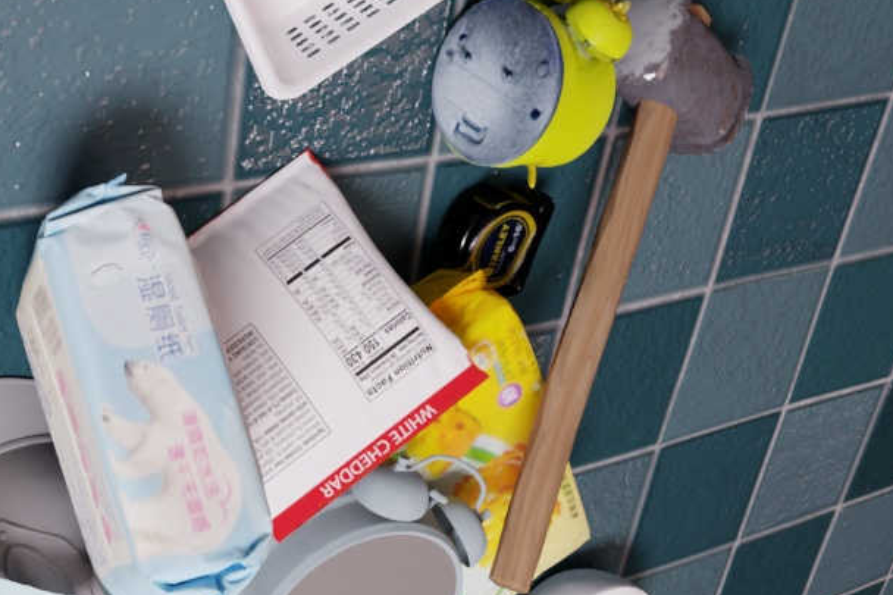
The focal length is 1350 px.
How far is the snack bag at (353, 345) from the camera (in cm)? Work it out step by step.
Endpoints: (204, 224), (385, 460)
Actual span ~ 14.4 cm
Span in pixels = sqrt((385 - 204)**2 + (460 - 224)**2) = 297 px
Depth = focal length * actual span / span in pixels = 1350 * 14.4 / 297 = 65.5 cm
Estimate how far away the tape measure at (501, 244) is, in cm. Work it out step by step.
Endpoints: (542, 190), (501, 294)
Actual span ~ 6.1 cm
Span in pixels = sqrt((542 - 501)**2 + (294 - 190)**2) = 112 px
Depth = focal length * actual span / span in pixels = 1350 * 6.1 / 112 = 73.5 cm
